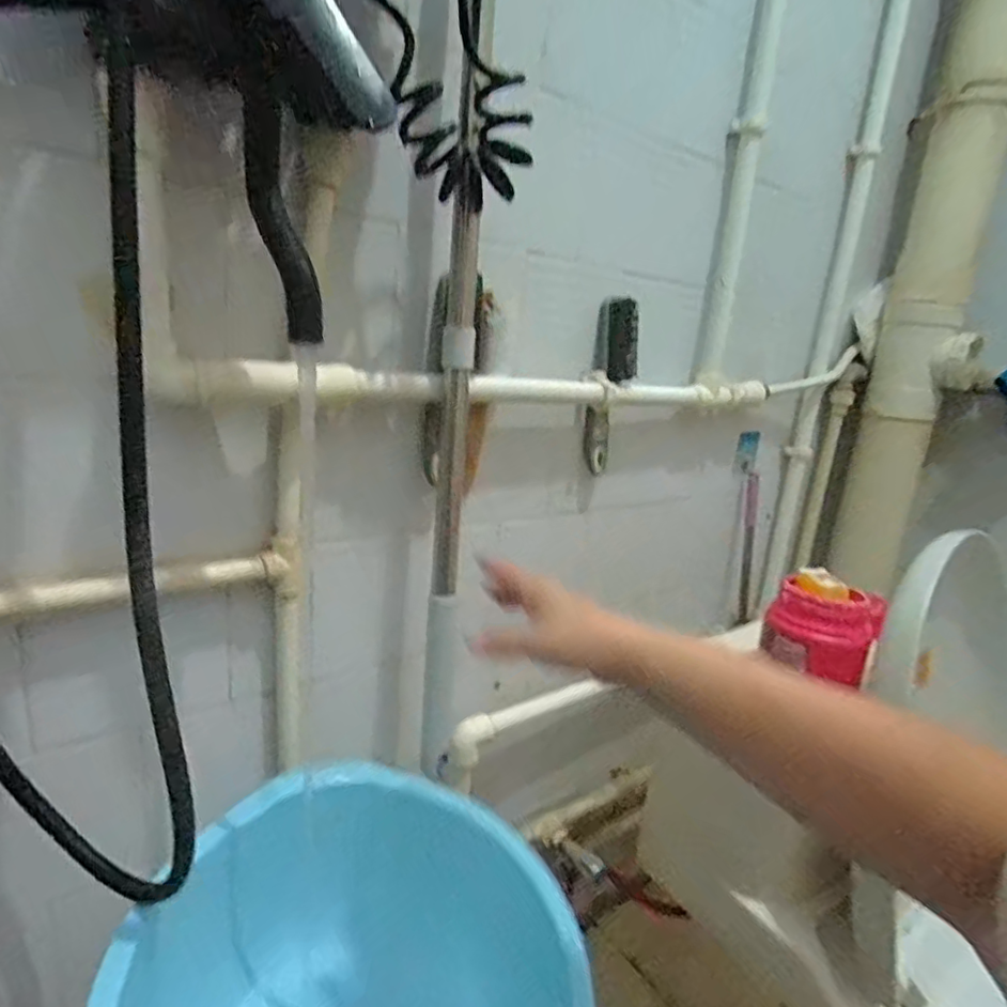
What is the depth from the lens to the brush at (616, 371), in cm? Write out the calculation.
Edge pixels: (624, 296), (598, 476)
Real size across the view ≈ 22.0 cm
Apparent size = √((624 − 598)² + (476 − 296)²) = 182 px
Focal length ≈ 630 px
Distance = focal length × real size ÷ apparent size = 630 × 22.0 ÷ 182 = 76.2 cm
